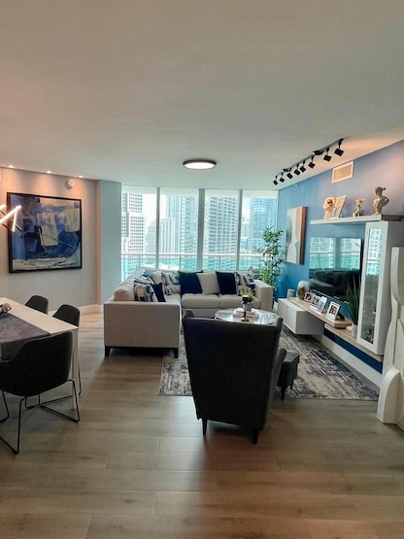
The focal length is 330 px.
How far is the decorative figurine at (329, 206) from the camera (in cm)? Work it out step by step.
Edge pixels: (330, 196), (325, 220)
Actual span ≈ 31.3 cm
Apparent span = √((330 - 325)² + (220 - 196)²) = 25 px
Depth = focal length · actual span / apparent span = 330 · 31.3 / 25 = 413.2 cm
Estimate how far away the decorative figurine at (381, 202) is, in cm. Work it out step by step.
Edge pixels: (382, 186), (380, 214)
Actual span ≈ 27.4 cm
Apparent span = √((382 - 380)² + (214 - 186)²) = 28 px
Depth = focal length · actual span / apparent span = 330 · 27.4 / 28 = 322.9 cm
